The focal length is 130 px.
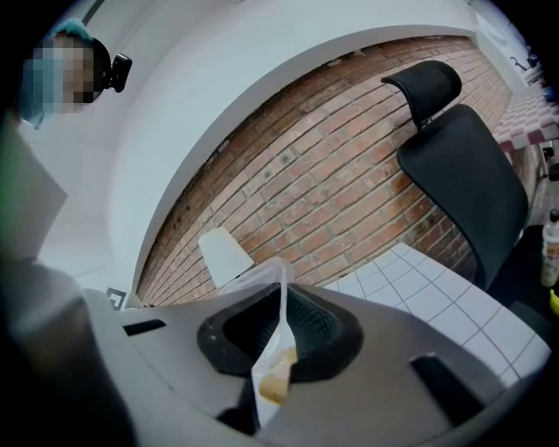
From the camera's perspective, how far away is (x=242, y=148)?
49.0 cm

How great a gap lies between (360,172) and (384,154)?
0.113 meters

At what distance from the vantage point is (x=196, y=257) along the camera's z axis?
64.4cm

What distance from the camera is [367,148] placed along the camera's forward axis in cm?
36.5

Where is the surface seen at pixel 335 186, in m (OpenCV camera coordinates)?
(0.174, -0.112, 0.411)

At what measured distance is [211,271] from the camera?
39.3 centimetres

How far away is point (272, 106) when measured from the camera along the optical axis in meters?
0.432

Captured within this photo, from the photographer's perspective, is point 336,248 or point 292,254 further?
point 292,254

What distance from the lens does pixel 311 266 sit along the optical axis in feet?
1.519

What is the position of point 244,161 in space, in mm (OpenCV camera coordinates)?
(-152, -235, 494)

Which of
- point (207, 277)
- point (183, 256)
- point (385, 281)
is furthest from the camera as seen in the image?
point (183, 256)

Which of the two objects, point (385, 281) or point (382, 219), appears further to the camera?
point (382, 219)

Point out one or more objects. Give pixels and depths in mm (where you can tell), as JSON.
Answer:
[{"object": "lamp", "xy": [224, 256], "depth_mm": 397}, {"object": "black chair", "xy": [463, 188]}]

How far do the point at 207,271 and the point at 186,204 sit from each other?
1.250 ft

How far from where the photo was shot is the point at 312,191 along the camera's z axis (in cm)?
43.5

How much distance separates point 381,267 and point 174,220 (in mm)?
1018

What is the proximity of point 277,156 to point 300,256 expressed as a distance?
1.229 feet

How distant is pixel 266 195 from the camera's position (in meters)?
0.482
